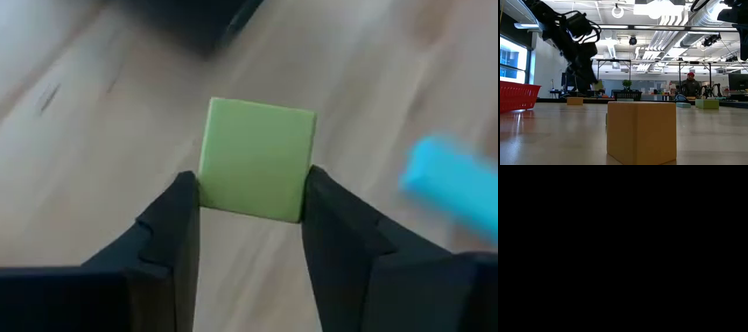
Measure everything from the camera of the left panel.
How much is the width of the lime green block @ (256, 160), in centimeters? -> 2.8 centimeters
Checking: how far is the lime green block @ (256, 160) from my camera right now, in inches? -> 3.9 inches
